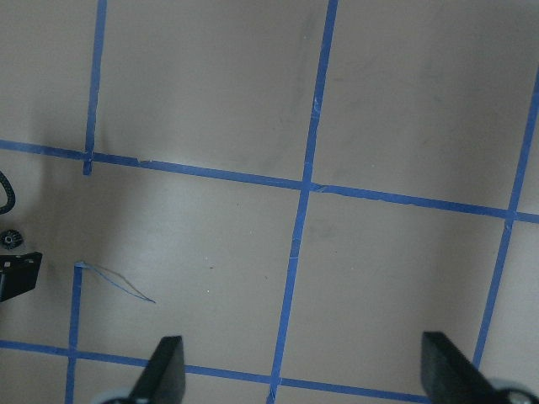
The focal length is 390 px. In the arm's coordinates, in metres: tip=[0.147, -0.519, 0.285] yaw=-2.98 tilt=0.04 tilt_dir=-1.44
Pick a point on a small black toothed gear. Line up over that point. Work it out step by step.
Small black toothed gear: at (10, 237)
Going straight down, the gripper lands at: (282, 233)
Error right in the picture ≈ -0.312 m
Error up in the picture ≈ 0.003 m
Picture right, in the arm's axes = (cos(yaw), sin(yaw)) = (cos(-2.98), sin(-2.98)) = (-0.987, -0.161)
Picture up, in the arm's axes = (-sin(yaw), cos(yaw)) = (0.161, -0.987)
Move = error right × picture right + error up × picture up = -0.312 × (-0.987, -0.161) + 0.003 × (0.161, -0.987) = (0.308, 0.047) m
Goal = tip + move = (0.147, -0.519) + (0.308, 0.047) = (0.455, -0.472) m
Length of the move = √(0.308² + 0.047²) = 0.312 m
Lined up before moving (within 0.02 m)? 0.312 ≥ 0.02, so no
